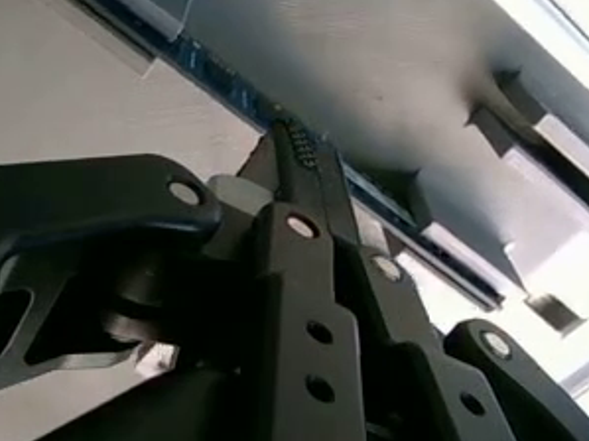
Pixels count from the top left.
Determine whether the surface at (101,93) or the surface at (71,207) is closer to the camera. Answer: Should be the surface at (71,207).
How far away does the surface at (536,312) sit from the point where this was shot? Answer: The depth is 24.5 cm.
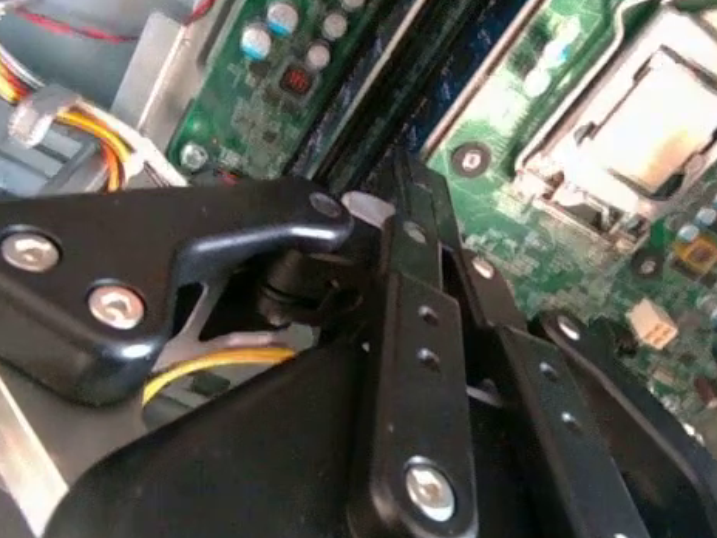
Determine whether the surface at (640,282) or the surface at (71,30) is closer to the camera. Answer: Should be the surface at (71,30).
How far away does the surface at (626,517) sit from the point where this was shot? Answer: The depth is 7.5 cm.
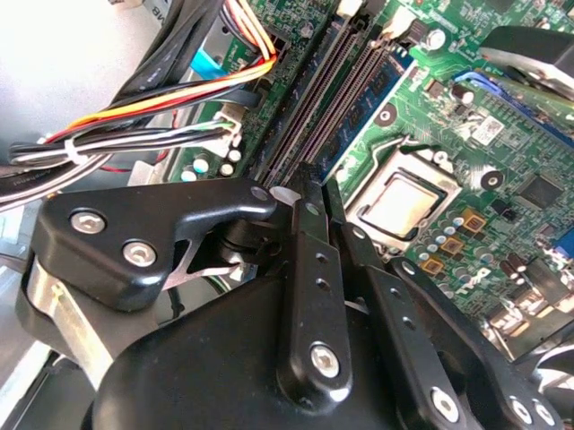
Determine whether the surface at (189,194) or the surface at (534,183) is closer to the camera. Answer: Should be the surface at (189,194).
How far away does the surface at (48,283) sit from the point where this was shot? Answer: The depth is 7.4 cm.
